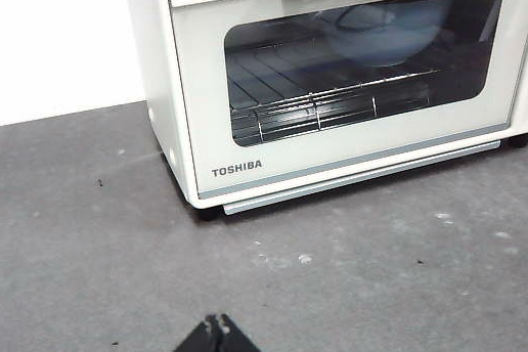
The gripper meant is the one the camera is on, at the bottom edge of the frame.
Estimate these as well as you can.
To bring the tool in line with the cream oven at (330, 91), nudge it right.
Depth-wise, along the approach, the cream oven at (330, 91) lies in front of the fingers by 27.5 cm.
Going by the hand-eye camera, the hand must shift toward the cream oven at (330, 91) up.
